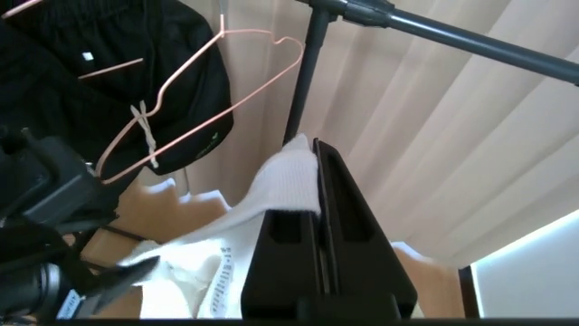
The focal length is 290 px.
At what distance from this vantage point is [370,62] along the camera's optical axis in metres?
0.77

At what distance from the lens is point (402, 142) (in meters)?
0.93

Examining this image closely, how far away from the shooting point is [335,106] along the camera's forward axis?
36.17 inches

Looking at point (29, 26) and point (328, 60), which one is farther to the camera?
point (328, 60)

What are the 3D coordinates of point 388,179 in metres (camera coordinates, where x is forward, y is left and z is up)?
(1.079, -0.371, -0.073)

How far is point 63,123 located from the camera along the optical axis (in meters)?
0.47

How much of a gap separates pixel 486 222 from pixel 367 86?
756mm

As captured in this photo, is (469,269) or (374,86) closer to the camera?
(374,86)

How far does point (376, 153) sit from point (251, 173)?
0.55m

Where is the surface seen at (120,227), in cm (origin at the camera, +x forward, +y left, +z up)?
(130.9, 75.8, -30.7)

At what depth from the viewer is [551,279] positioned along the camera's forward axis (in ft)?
3.20

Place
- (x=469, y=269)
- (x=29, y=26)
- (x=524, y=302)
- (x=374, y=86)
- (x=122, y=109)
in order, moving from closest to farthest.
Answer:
(x=29, y=26), (x=122, y=109), (x=374, y=86), (x=524, y=302), (x=469, y=269)

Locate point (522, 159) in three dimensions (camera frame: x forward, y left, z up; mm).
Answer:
(856, -695, -1)

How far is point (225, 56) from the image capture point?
2.802ft

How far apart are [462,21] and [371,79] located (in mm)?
242

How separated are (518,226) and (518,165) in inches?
13.80

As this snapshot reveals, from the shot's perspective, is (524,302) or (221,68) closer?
(221,68)

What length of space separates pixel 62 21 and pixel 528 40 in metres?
0.89

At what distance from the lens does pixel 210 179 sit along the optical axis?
1383mm

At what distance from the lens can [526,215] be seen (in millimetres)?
1018

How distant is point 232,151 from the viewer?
1186mm

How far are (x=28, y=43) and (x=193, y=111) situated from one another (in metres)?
0.29

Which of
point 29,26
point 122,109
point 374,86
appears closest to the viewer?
point 29,26
